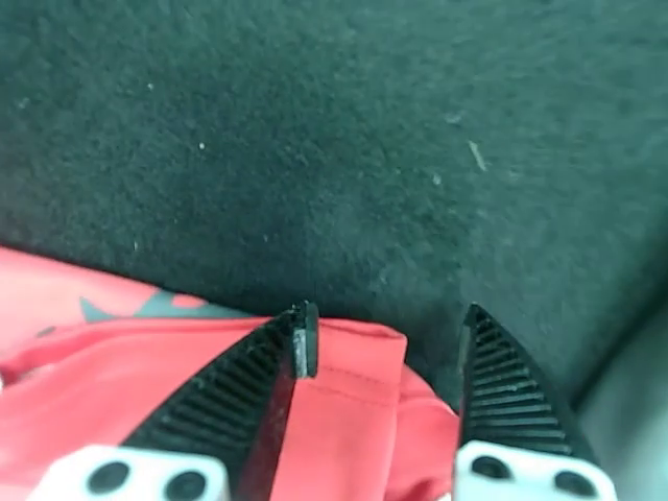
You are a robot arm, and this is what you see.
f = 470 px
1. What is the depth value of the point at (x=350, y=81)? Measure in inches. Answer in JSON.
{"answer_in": 4.1}
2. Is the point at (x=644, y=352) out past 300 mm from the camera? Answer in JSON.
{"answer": false}
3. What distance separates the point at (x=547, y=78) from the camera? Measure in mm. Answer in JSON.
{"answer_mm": 102}
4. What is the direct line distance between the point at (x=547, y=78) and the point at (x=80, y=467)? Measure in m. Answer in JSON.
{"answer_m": 0.114}
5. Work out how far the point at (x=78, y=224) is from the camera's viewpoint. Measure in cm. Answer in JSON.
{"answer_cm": 12.6}
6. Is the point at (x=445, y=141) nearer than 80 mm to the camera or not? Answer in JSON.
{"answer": false}
